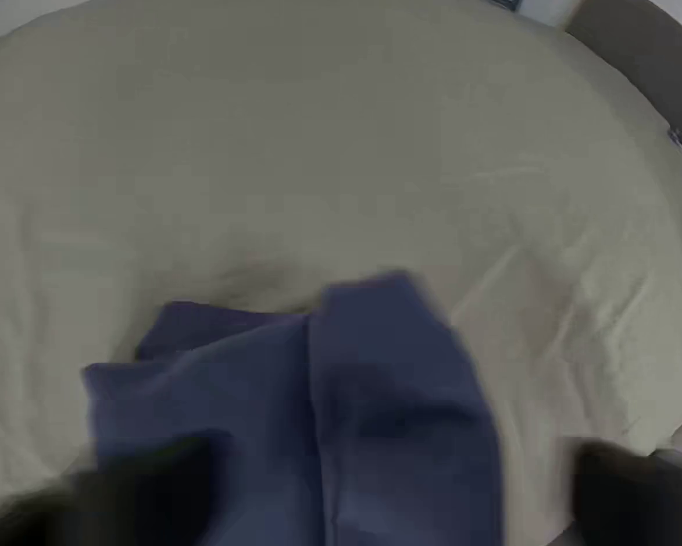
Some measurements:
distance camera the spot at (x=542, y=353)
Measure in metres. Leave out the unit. 0.216
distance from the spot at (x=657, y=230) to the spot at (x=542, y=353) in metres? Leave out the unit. 0.345
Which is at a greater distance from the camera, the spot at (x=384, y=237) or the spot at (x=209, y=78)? spot at (x=209, y=78)
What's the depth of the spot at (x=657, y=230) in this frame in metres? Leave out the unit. 0.323
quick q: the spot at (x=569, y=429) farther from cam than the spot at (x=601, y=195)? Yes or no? No
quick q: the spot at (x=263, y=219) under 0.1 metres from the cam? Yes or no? No
